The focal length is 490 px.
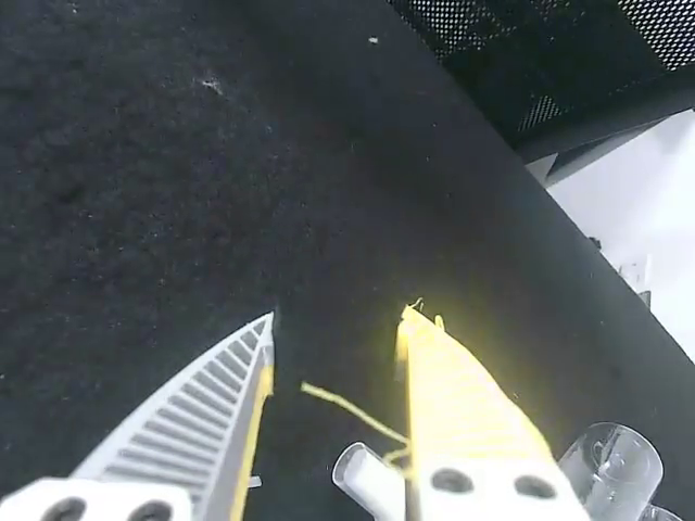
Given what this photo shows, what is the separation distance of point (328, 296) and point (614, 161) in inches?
72.37

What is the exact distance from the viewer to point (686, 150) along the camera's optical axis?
1.570 metres

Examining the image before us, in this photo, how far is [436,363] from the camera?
11.1cm

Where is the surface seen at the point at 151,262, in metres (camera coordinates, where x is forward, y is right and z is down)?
(0.189, -0.070, 0.003)

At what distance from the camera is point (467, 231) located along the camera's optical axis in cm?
31.5

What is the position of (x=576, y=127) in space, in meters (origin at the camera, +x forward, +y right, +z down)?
(0.409, 0.199, -0.104)

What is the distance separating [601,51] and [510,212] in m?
0.154

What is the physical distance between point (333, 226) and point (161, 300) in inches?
3.84

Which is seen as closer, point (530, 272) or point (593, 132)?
point (530, 272)

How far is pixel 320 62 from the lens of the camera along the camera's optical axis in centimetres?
30.5

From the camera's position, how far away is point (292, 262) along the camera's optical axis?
22.7cm

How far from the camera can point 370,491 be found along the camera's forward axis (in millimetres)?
186

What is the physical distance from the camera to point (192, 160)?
8.65 inches

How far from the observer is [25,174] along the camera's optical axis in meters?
0.178

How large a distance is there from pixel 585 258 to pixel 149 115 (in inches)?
13.08

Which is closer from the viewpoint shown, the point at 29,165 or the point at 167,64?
the point at 29,165

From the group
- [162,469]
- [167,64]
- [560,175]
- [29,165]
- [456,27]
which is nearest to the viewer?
[162,469]
